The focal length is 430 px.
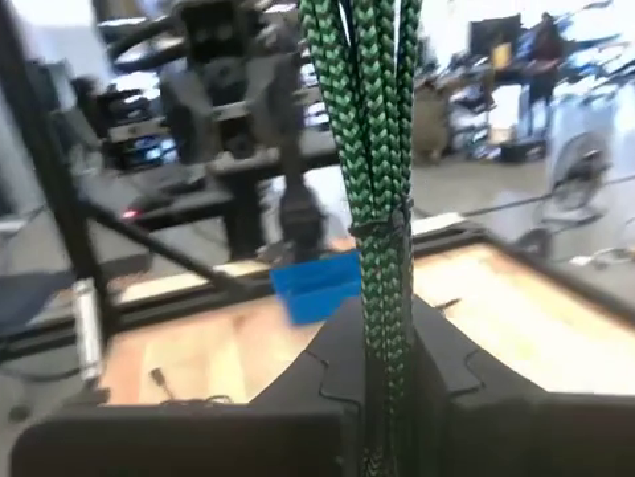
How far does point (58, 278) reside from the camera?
207.1 centimetres

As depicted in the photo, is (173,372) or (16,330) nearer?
(173,372)

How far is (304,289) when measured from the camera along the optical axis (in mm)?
768

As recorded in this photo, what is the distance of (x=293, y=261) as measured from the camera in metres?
0.811

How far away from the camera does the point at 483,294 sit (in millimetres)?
700

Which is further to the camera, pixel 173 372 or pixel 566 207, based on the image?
pixel 566 207

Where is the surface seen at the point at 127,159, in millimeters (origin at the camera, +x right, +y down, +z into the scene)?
(-137, -57, 316)

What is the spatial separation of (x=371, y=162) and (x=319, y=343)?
33 mm

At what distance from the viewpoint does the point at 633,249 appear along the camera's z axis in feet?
8.038

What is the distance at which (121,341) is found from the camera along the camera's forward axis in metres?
0.723

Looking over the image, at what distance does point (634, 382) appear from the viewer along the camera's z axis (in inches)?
18.97

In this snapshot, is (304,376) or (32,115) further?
(32,115)

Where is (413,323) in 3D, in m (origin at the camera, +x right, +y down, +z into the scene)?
(0.019, 0.017, 0.084)

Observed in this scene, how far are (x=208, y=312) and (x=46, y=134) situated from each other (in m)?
0.367

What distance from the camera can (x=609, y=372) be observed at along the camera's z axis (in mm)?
500

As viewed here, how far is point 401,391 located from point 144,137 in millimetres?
285

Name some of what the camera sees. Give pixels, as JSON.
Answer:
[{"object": "green braided USB cable", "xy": [372, 158]}]

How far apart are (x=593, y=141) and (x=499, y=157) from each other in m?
1.678
